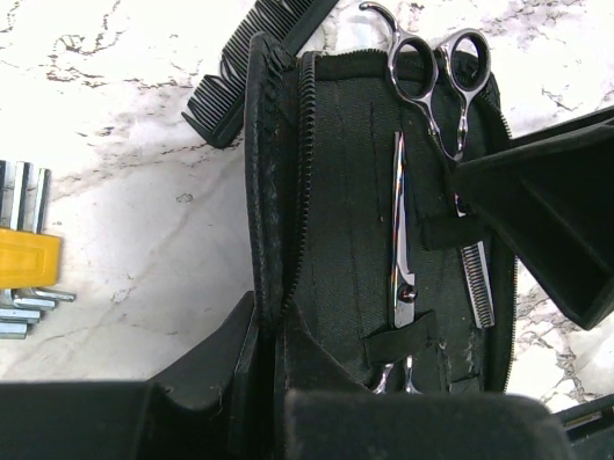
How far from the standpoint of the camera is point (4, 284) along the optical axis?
0.142 meters

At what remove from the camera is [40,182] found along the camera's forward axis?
0.483 ft

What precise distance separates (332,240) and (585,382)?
0.746 feet

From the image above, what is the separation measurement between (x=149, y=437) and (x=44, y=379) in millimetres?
164

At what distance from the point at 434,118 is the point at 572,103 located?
0.329ft

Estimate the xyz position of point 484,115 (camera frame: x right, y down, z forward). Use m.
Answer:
(0.082, -0.053, 0.215)

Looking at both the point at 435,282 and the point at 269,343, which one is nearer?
the point at 269,343

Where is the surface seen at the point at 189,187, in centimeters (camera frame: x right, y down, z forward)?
(-4.4, -1.6, 17.1)

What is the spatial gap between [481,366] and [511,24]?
0.565 feet

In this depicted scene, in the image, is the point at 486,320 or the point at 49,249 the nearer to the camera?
the point at 49,249

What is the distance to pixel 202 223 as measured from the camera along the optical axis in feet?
0.575

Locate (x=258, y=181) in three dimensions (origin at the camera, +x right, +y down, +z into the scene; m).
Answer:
(-0.014, -0.014, 0.130)

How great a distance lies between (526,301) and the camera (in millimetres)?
263

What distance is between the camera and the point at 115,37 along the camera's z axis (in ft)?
0.502

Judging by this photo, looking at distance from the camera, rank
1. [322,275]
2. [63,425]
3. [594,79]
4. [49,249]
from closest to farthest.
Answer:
[63,425], [49,249], [322,275], [594,79]

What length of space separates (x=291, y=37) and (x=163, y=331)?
125 millimetres

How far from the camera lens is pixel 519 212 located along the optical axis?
172mm

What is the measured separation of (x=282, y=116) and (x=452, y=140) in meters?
0.095

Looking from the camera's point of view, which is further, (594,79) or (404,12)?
(594,79)

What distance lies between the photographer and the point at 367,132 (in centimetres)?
19.4

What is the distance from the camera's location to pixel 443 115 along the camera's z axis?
20.8 cm

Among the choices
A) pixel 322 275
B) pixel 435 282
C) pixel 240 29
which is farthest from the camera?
pixel 435 282

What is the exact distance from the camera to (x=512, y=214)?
175 millimetres
